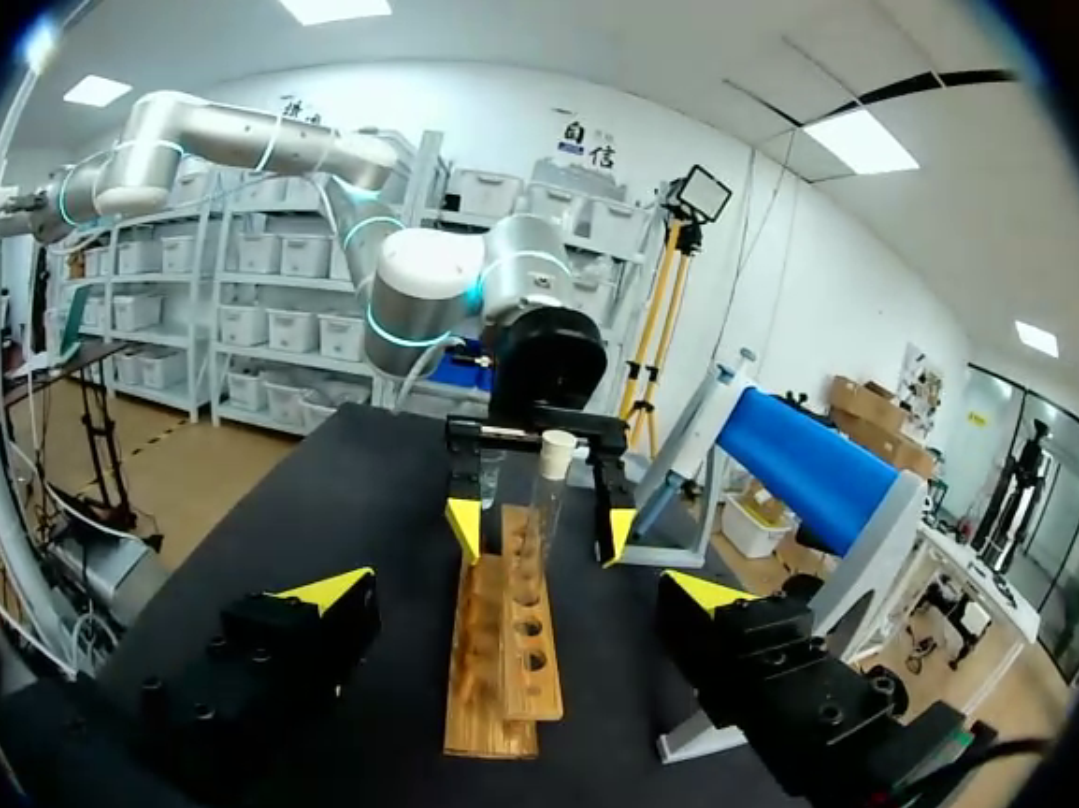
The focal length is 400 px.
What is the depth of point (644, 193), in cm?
207.3
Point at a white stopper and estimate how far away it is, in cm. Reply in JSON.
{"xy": [560, 444], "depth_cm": 23.2}
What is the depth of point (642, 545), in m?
0.54
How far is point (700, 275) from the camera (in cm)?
227.7
